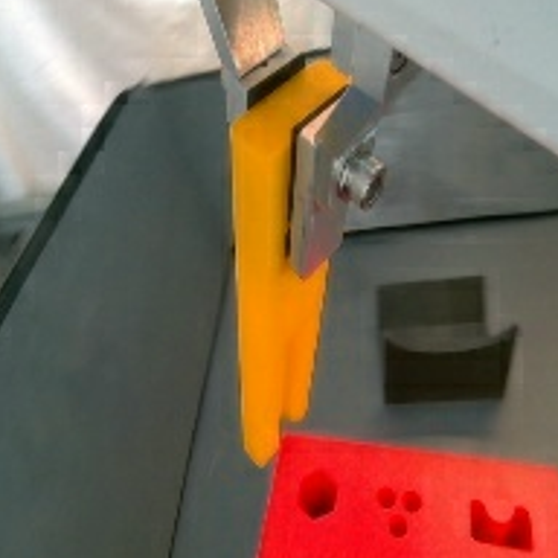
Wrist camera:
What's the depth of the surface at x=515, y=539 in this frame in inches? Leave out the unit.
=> 14
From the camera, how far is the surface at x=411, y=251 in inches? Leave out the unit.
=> 25
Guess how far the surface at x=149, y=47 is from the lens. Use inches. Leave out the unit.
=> 30
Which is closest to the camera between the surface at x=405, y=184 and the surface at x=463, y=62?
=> surface at x=463, y=62
